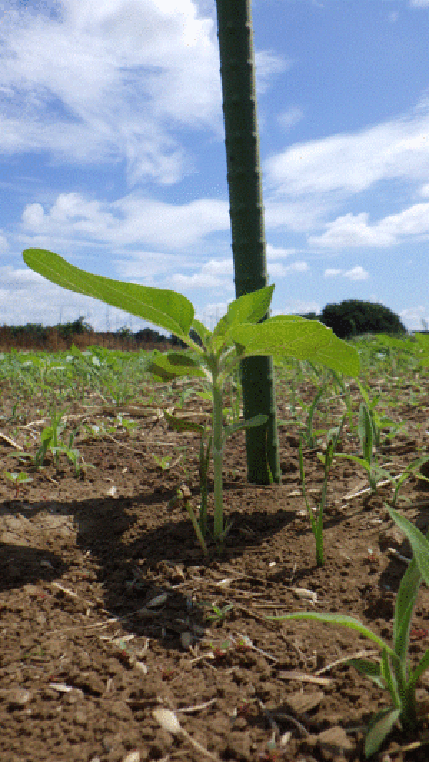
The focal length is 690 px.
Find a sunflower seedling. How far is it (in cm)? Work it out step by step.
Pixel: (209, 343)
Endpoints: (23, 255), (352, 375)
Size in the image = sqrt((352 - 23)**2 + (375 - 255)**2) = 350 px
Physical size ~ 13.4 cm
Depth = focal length * physical size / size in the image = 690 * 13.4 / 350 = 26.4 cm
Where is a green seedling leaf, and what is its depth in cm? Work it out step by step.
Pixel: (116, 292)
Endpoints: (23, 256), (192, 320)
Size in the image = sqrt((192 - 23)**2 + (320 - 256)**2) = 181 px
Physical size ~ 6.8 cm
Depth = focal length * physical size / size in the image = 690 * 6.8 / 181 = 25.9 cm
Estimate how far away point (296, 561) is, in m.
0.278
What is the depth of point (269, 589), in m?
0.260
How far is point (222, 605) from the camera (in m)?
0.253
